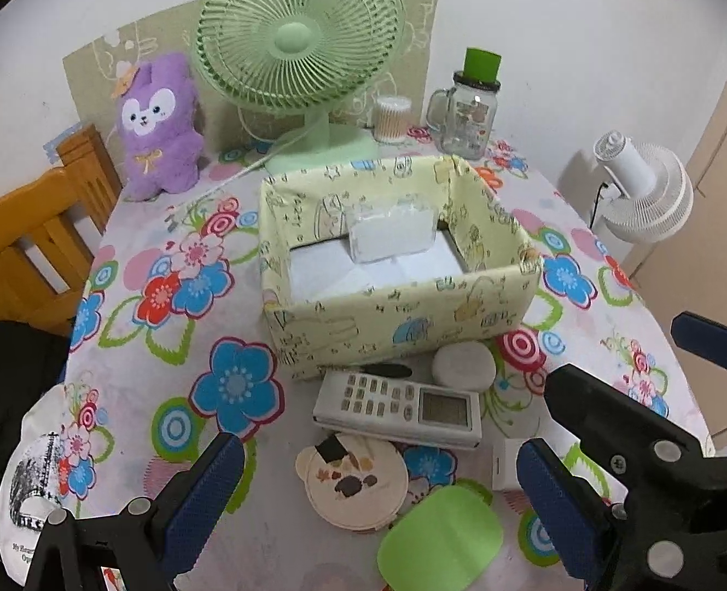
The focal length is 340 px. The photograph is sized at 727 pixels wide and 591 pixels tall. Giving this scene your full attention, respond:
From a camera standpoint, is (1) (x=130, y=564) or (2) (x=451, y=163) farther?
(2) (x=451, y=163)

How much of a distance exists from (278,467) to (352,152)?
41.2 centimetres

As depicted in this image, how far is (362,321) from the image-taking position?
0.686ft

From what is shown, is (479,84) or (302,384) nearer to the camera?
(302,384)

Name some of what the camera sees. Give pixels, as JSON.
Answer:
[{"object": "orange-brown wooden chair", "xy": [30, 238]}]

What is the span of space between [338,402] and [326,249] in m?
0.168

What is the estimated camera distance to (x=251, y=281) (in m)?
0.327

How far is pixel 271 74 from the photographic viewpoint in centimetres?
27.8

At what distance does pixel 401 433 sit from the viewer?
0.215 metres

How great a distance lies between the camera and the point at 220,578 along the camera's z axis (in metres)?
0.161

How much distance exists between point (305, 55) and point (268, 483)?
375mm

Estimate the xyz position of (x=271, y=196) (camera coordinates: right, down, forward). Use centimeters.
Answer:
(-8.0, -8.7, 27.5)

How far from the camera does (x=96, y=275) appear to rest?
33.8 centimetres

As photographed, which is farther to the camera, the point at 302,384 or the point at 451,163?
the point at 451,163

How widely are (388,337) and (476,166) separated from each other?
382 millimetres

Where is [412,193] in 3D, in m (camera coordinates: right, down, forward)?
(0.047, -0.102, 0.319)

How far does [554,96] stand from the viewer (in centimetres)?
55.9

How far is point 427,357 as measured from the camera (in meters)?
0.279
